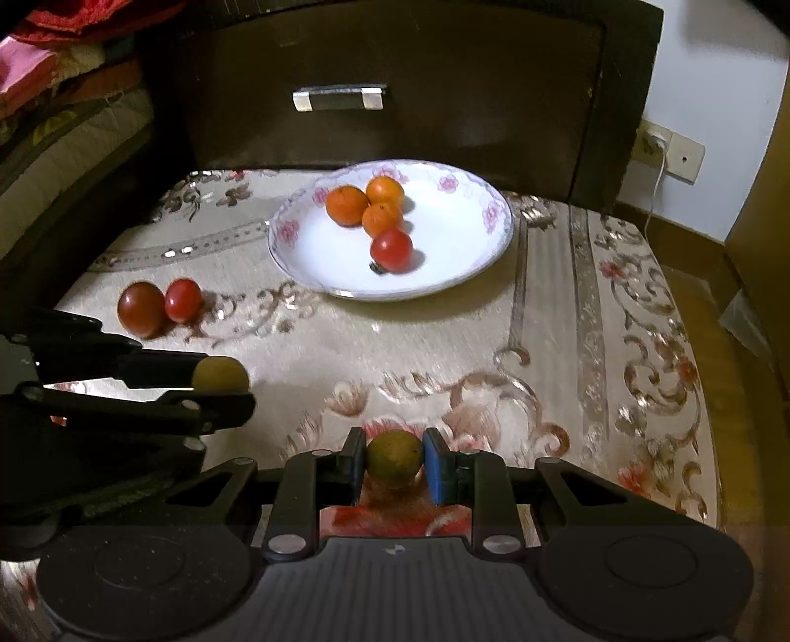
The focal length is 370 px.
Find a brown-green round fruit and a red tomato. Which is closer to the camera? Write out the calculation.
Brown-green round fruit: at (393, 456), depth ≈ 12.6 cm
Red tomato: at (390, 250), depth ≈ 23.6 cm
Compare the depths: 12.6 < 23.6
Closer to the camera: brown-green round fruit
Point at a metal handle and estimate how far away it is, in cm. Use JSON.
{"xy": [330, 97], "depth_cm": 26.9}
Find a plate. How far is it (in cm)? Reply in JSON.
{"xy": [459, 221], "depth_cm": 28.0}
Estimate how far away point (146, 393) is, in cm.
20.4
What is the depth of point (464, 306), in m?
0.238
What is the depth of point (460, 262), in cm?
24.8
